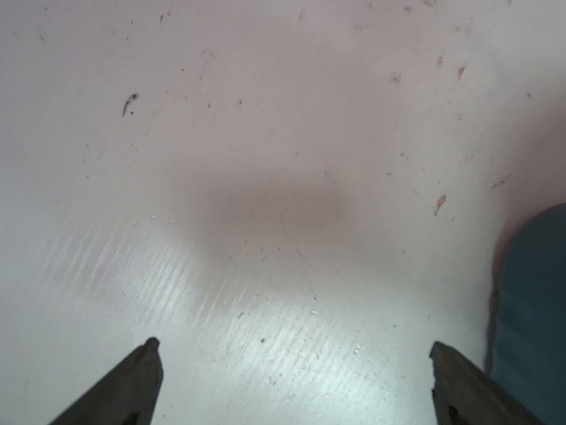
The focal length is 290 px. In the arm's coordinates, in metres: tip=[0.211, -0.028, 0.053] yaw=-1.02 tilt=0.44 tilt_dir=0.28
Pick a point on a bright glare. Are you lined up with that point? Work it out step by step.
Bright glare: at (258, 326)
Where the gripper would land: (278, 306)
Error right in the picture ≈ -0.010 m
Error up in the picture ≈ -0.009 m
Picture right, in the arm's axes = (cos(yaw), sin(yaw)) = (cos(-1.02), sin(-1.02)) = (0.523, -0.852)
Picture up, in the arm's axes = (-sin(yaw), cos(yaw)) = (0.852, 0.523)
Move = error right × picture right + error up × picture up = -0.010 × (0.523, -0.852) + (-0.009) × (0.852, 0.523) = (-0.013, 0.004) m
New position = tip + move = (0.211, -0.028) + (-0.013, 0.004) = (0.198, -0.024) m
Distance to move = √((-0.013)² + 0.004²) = 0.014 m
Lined up (within 0.02 m)? 0.014 < 0.02, so yes
